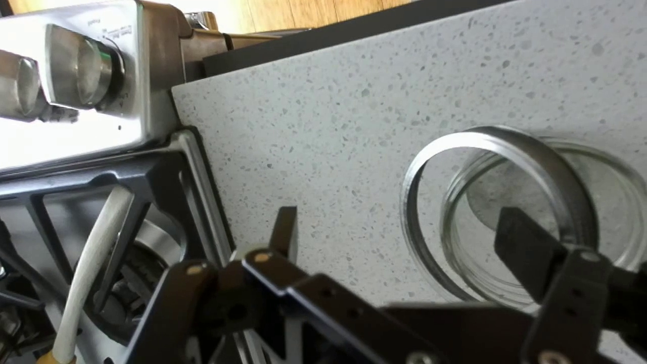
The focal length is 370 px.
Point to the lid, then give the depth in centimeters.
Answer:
(559, 184), 16.8 centimeters

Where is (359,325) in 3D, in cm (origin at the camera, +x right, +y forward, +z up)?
(0.7, 8.0, -3.1)

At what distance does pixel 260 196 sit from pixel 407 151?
4.59 inches

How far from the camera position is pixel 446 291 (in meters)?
0.240

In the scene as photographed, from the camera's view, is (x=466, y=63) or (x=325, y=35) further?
(x=325, y=35)

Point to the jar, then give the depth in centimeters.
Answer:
(614,187), 20.3 centimeters

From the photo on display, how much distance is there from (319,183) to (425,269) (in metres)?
0.091

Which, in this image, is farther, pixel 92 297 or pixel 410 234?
pixel 92 297

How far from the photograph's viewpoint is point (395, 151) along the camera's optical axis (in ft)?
0.776

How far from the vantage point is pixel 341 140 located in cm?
24.6

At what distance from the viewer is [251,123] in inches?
10.38

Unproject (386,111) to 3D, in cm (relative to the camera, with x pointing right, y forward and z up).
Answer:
(3.8, 22.9, 4.5)

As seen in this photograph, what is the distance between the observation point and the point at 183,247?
0.276 metres

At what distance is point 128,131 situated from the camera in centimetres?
26.4

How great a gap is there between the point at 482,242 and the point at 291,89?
158 mm

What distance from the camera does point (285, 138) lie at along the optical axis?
259 millimetres

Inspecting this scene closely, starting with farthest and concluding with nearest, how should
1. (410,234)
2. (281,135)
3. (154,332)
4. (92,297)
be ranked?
1. (92,297)
2. (281,135)
3. (410,234)
4. (154,332)

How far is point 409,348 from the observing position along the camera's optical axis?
0.072m

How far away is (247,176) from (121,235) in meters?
0.108
